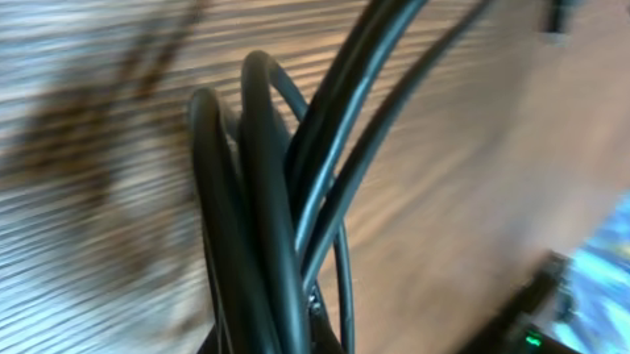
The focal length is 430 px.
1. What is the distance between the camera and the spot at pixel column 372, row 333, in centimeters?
The spot at pixel column 372, row 333 sits about 25.1 cm away.
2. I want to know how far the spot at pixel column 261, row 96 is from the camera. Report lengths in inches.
3.1 in or so.
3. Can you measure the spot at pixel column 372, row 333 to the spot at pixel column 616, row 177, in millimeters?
It's about 532 mm.
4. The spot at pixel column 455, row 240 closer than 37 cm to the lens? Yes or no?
yes
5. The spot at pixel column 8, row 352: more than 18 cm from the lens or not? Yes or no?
no
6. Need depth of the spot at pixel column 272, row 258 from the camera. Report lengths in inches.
2.6 in or so.
